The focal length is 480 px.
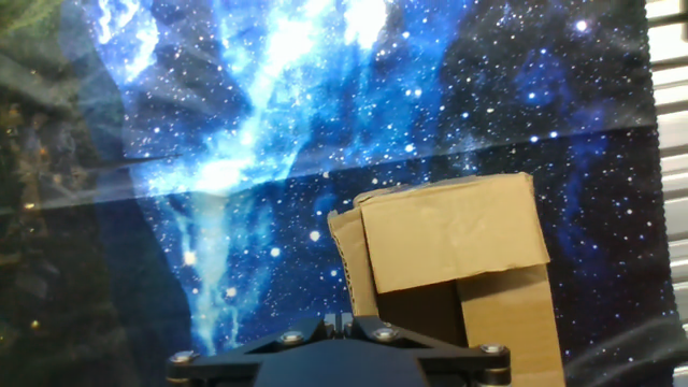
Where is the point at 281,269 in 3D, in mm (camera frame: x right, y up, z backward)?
(-60, -73, -442)

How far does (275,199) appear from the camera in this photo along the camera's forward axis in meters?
0.440

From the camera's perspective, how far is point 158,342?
442mm

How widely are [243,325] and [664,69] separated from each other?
451mm

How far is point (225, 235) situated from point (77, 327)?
0.508ft

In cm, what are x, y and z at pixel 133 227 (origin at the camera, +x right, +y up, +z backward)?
(-19.2, -3.4, -43.8)

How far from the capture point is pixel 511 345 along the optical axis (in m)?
0.317

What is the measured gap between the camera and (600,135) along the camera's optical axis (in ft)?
1.465

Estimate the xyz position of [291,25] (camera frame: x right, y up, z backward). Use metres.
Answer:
(-0.050, 0.147, -0.437)

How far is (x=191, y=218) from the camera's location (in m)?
0.439

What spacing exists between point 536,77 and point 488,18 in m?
0.069

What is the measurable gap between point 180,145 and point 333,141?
13.8 centimetres

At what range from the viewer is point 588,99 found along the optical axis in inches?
17.55

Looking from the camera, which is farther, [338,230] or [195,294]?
[195,294]

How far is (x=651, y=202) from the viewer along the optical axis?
1.478 ft

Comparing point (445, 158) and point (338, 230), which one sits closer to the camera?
point (338, 230)

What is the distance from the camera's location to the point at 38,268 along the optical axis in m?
0.435

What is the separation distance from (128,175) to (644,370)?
0.504m

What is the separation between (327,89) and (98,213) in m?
0.233

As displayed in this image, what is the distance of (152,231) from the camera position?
0.439 meters

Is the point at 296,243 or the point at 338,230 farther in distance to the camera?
the point at 296,243
